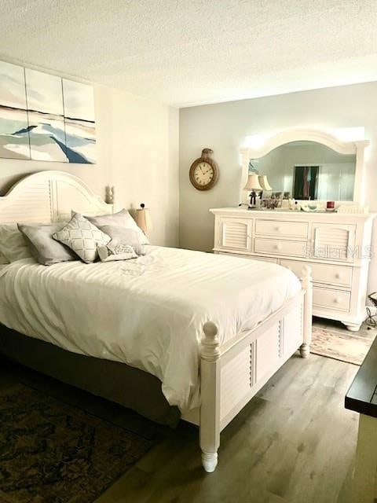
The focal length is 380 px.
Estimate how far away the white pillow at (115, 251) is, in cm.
306.2
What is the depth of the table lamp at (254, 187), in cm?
435.5
